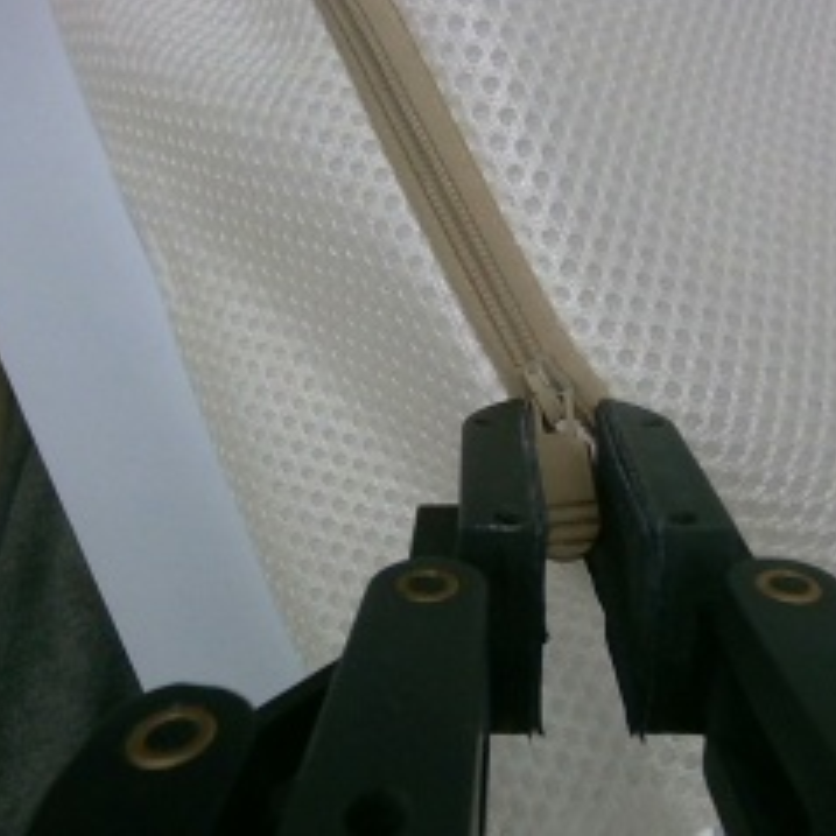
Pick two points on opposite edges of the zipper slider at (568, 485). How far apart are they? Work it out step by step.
Real span ~ 2.4 cm
Endpoints: (553, 373), (578, 557)
Span in the image = sqrt((578 - 553)**2 + (557 - 373)**2) = 186 px
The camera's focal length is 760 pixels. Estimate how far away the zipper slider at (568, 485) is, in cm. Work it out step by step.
Depth = focal length * real span / span in the image = 760 * 2.4 / 186 = 9.8 cm
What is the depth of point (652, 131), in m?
0.12
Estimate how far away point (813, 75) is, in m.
0.14
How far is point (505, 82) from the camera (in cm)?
11.1
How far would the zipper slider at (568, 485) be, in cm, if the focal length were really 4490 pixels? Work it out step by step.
Depth = focal length * real span / span in the image = 4490 * 2.4 / 186 = 57.9 cm
